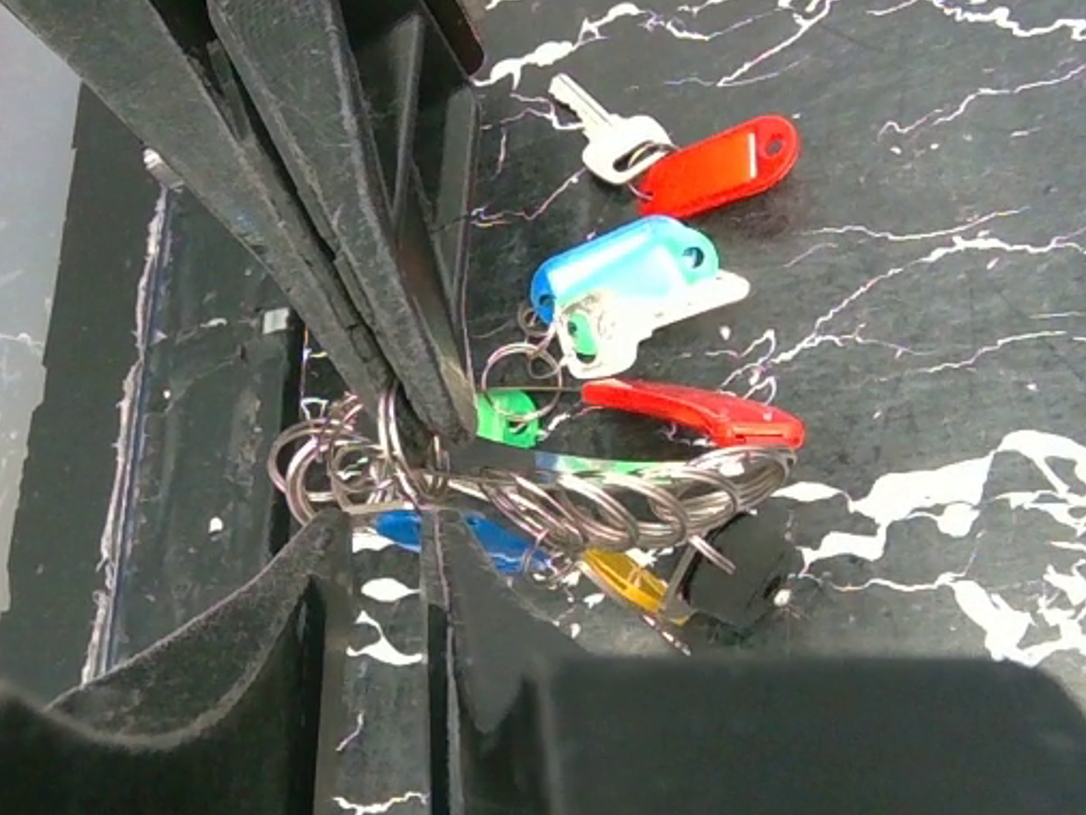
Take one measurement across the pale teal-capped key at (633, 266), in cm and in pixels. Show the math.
Real size ≈ 5.2 cm
Edge pixels: (535, 306), (706, 237)
Size in the image = √((706 - 535)² + (306 - 237)²) = 184 px
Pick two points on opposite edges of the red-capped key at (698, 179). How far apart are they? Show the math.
Real size ≈ 4.5 cm
Edge pixels: (641, 204), (797, 138)
Size in the image = √((797 - 641)² + (204 - 138)²) = 169 px
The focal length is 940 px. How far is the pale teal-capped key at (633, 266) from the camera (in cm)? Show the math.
Distance from the camera = focal length · real size / size in the image = 940 · 5.2 / 184 = 26.6 cm
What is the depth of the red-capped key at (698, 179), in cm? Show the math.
Distance from the camera = focal length · real size / size in the image = 940 · 4.5 / 169 = 25.0 cm
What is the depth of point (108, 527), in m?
0.330
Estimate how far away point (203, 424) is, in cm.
33.1
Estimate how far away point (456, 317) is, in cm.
16.9
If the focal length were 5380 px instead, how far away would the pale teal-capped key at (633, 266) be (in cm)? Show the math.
Distance from the camera = focal length · real size / size in the image = 5380 · 5.2 / 184 = 152.0 cm
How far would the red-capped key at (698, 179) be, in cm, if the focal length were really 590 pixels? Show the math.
Distance from the camera = focal length · real size / size in the image = 590 · 4.5 / 169 = 15.7 cm
